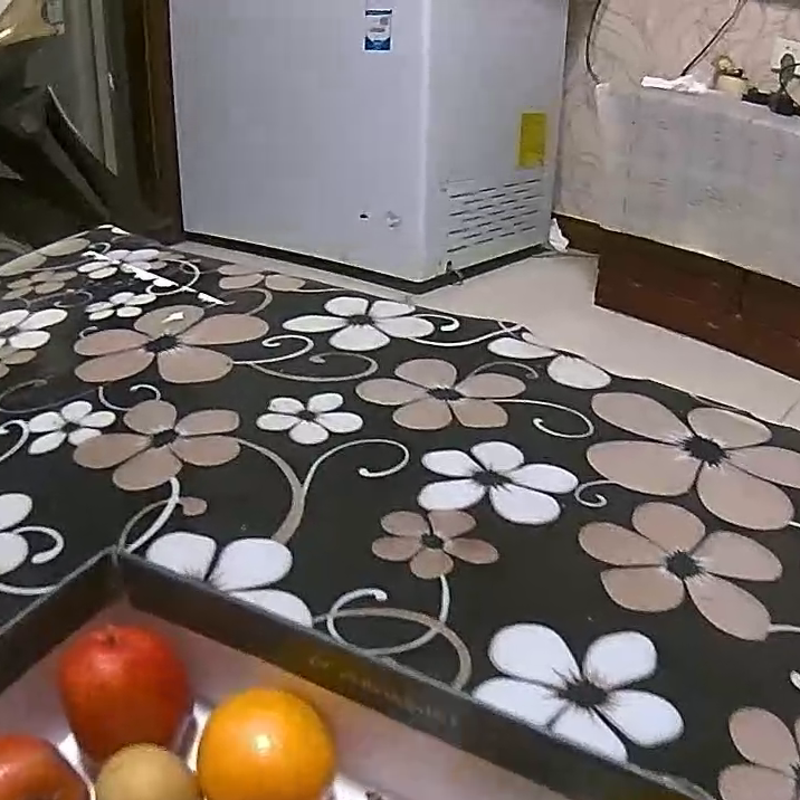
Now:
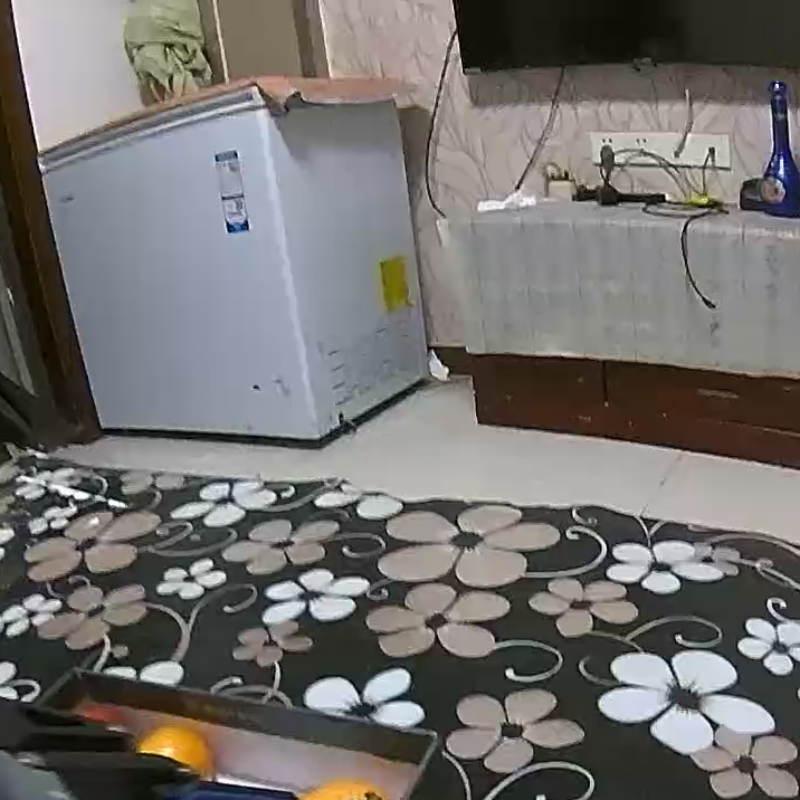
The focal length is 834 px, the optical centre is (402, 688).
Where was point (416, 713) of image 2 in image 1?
[670, 718]
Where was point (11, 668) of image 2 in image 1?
[26, 504]
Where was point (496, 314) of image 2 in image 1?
[642, 196]
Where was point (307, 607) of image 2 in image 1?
[487, 495]
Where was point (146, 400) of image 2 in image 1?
[239, 208]
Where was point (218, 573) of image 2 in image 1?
[350, 416]
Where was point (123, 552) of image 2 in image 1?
[212, 361]
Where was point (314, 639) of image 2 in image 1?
[500, 550]
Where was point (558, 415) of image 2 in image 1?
[684, 314]
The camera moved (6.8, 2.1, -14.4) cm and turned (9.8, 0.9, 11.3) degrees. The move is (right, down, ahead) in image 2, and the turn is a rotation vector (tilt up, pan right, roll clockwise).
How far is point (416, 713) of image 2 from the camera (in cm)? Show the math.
Same point in image 1: (670, 718)
Lens distortion: too large to triangulate
Estimated depth ~ 36.2 cm
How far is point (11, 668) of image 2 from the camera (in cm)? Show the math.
Same point in image 1: (26, 504)
Lens distortion: too large to triangulate
Estimated depth ~ 43.7 cm
